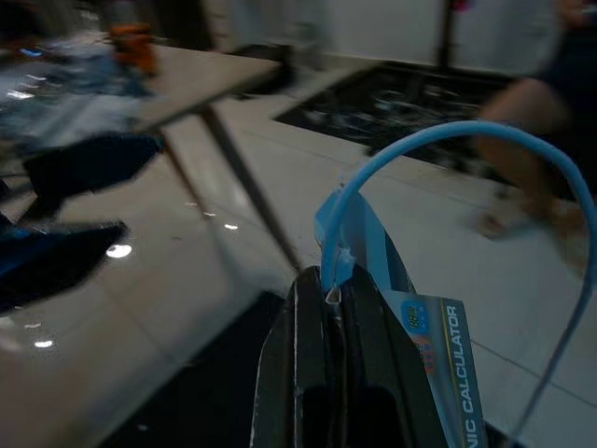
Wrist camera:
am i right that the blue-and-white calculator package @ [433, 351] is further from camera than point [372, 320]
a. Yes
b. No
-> a. Yes
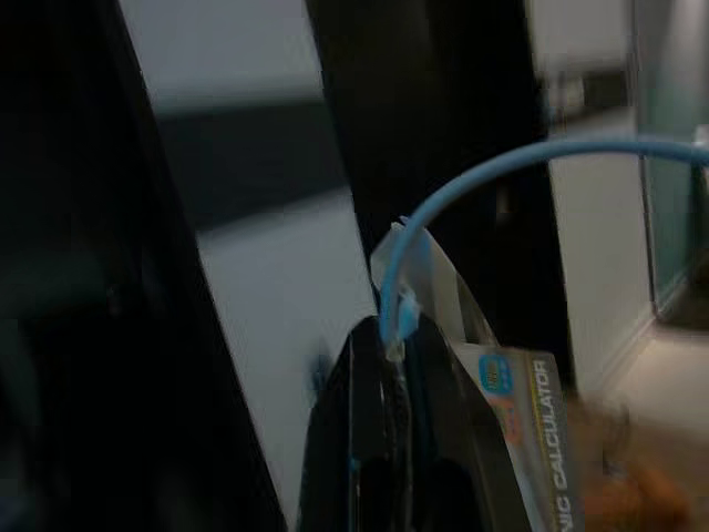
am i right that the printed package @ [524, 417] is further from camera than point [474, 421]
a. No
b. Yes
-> b. Yes
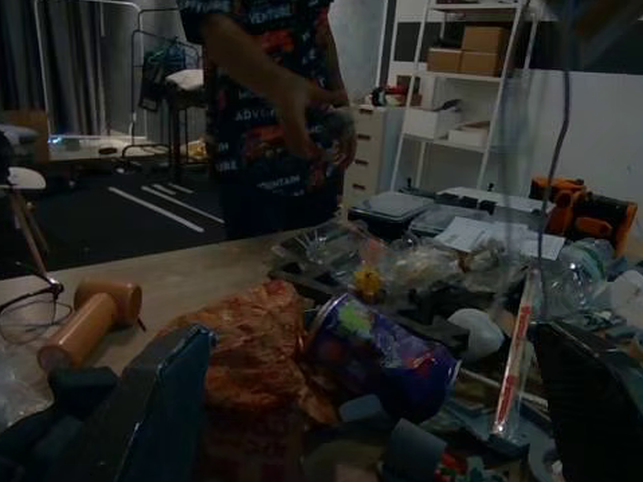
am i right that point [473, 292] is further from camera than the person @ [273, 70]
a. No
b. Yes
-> a. No
